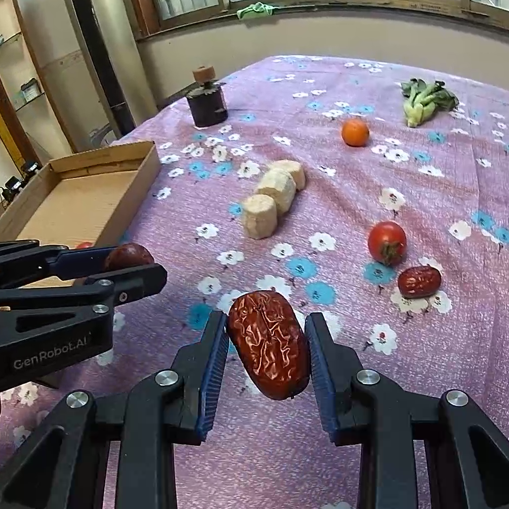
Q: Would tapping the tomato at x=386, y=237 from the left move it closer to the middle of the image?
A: No.
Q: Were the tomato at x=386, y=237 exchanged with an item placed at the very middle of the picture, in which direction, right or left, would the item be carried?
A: Right.
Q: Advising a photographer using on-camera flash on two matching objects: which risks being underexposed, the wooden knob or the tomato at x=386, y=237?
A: The wooden knob.
